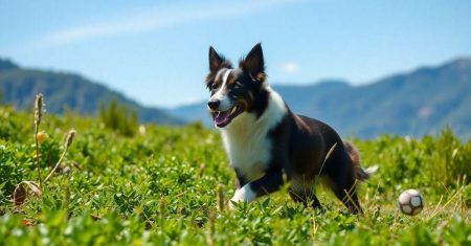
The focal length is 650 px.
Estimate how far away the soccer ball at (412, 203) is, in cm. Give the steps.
Opposite edges: (410, 188), (410, 215)
Physical span: about 23.9 cm
Span in the image = 215 - 188 = 27 px
Distance = focal length * physical span / span in the image = 650 * 23.9 / 27 = 575.4 cm
